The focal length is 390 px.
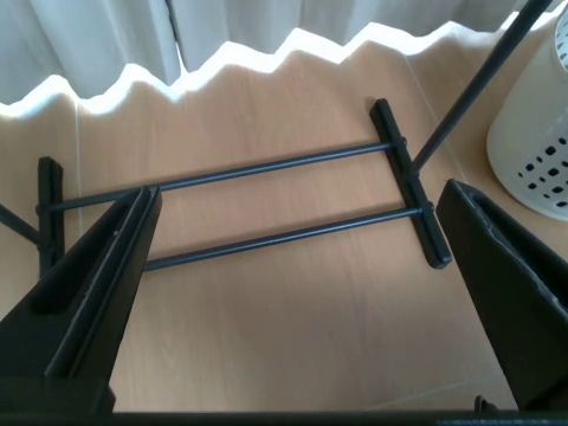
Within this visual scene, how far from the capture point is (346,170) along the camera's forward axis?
0.871 metres

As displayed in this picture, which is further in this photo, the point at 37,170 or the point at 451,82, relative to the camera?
the point at 451,82

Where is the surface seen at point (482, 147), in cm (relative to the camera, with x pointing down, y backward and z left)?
(-15.4, -91.3, -46.2)

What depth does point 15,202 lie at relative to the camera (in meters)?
0.794

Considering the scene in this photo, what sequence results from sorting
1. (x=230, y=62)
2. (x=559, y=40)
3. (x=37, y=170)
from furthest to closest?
(x=230, y=62) > (x=37, y=170) > (x=559, y=40)

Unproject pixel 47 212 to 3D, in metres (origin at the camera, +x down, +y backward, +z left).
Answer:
(-0.001, -0.756, 0.474)

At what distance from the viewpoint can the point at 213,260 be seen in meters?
0.773

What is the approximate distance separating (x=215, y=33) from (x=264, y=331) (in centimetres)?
66.6

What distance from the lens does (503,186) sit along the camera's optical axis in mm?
870

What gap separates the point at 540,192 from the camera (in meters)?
0.786

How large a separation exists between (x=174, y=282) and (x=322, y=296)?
0.291 meters

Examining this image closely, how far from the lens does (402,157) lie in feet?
2.800

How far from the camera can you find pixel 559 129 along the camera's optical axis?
66.4 cm

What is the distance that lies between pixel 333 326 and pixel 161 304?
0.330 m

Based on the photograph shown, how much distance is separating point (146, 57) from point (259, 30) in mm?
267

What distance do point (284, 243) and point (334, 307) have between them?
160 mm

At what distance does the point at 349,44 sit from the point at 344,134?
290mm

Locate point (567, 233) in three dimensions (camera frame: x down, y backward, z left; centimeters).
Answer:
(4.5, -83.9, -60.6)

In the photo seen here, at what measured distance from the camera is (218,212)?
81.5 cm

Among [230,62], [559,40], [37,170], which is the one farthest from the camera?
[230,62]

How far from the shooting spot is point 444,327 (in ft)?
2.443

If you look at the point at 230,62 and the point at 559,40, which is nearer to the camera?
the point at 559,40

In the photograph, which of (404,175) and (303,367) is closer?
(303,367)
